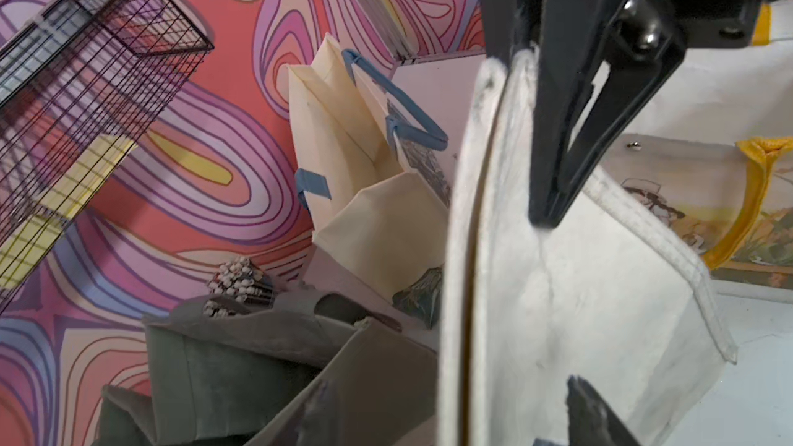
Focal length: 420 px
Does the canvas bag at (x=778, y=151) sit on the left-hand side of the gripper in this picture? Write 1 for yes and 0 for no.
0
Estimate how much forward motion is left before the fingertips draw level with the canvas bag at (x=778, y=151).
7.3 in.
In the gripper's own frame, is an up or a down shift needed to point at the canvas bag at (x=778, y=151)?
Down.
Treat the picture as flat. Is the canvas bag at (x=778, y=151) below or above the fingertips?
Above.
